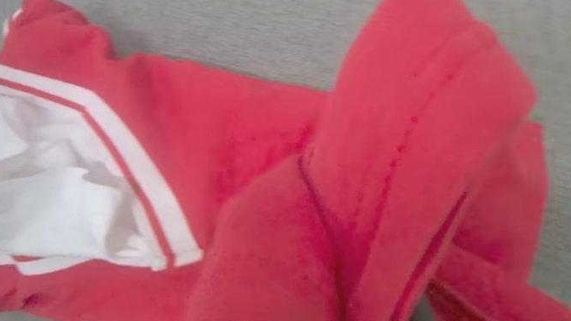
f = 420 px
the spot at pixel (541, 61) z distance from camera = 6.9 in.
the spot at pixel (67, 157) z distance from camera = 8.4 in.
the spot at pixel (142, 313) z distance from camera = 8.5 in.
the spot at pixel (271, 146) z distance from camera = 7.4 in.
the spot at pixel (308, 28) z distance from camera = 8.7 in.
